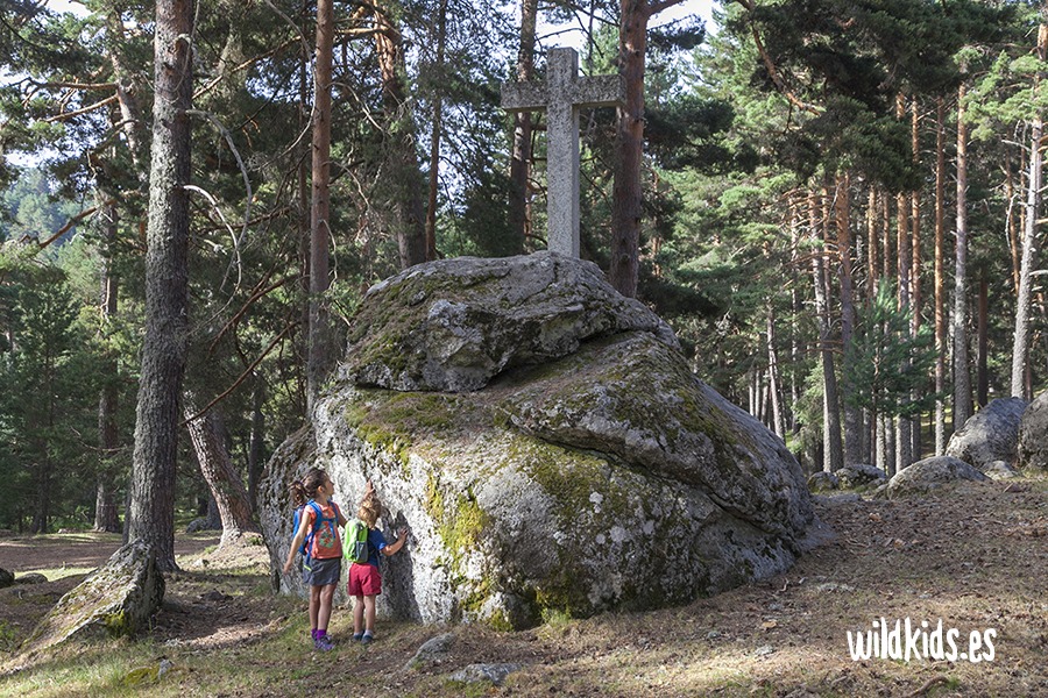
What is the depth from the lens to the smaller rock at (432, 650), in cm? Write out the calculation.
Edge pixels: (407, 661), (456, 639)
True size across the view ≈ 36.6 cm
Size in the image = √((456 − 407)² + (661 − 639)²) = 54 px
Focal length ≈ 820 px
Distance = focal length × true size ÷ size in the image = 820 × 36.6 ÷ 54 = 555.8 cm
